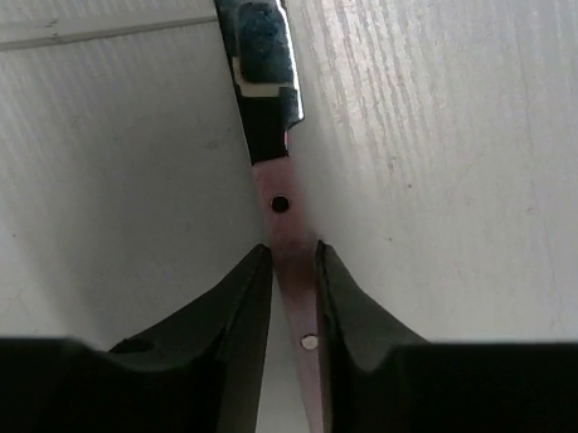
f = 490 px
larger camera distance the spot at column 564, row 256 or the spot at column 74, row 107: The spot at column 564, row 256.
larger camera distance the spot at column 471, row 19 or the spot at column 353, row 258: The spot at column 353, row 258.
larger camera distance the spot at column 467, row 22 or the spot at column 100, row 305: The spot at column 100, row 305.
the spot at column 549, row 152 camera depth: 14.3 cm.
the spot at column 100, row 305 to the spot at column 74, row 107 straight line: 5.9 cm.
